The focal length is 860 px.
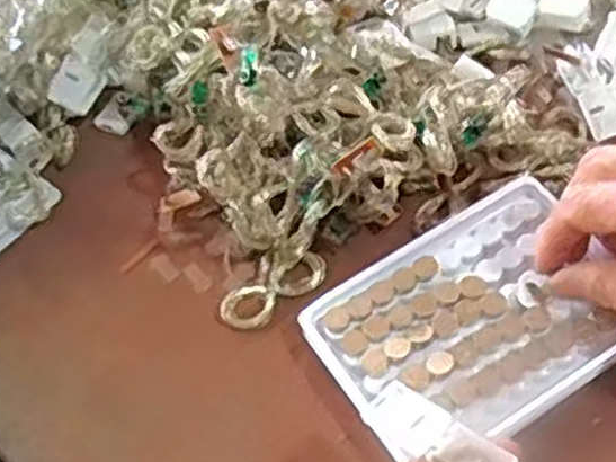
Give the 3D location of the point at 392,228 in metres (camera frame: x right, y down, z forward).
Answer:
(0.041, -0.001, 0.415)

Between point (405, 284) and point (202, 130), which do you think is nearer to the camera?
point (405, 284)

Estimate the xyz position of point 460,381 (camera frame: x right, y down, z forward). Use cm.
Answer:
(6.2, 6.1, 34.9)

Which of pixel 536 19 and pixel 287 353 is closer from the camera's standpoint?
pixel 287 353

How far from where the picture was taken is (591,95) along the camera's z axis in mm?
441

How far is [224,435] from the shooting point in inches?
14.85

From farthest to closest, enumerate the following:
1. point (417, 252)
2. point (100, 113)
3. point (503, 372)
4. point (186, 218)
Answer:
point (100, 113) > point (186, 218) > point (417, 252) > point (503, 372)

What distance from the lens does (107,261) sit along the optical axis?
1.445ft

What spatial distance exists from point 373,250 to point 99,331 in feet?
0.447

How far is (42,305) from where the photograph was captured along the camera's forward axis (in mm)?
432

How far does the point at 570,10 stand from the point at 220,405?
0.275 metres

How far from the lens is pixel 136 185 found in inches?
18.44

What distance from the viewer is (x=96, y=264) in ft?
1.447

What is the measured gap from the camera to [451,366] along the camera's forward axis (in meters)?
0.352

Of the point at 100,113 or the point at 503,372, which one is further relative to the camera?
the point at 100,113

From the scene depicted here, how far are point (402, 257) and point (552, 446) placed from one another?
10.4 cm

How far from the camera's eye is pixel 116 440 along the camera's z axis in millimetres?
386

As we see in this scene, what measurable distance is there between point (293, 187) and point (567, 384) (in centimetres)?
14.7

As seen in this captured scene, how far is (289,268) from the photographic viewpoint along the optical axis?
41.0 cm

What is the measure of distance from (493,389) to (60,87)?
294 millimetres

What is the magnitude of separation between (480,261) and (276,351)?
101mm

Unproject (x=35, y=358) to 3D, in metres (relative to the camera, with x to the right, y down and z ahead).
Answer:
(-0.129, 0.061, 0.416)

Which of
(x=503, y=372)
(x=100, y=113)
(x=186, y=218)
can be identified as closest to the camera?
(x=503, y=372)
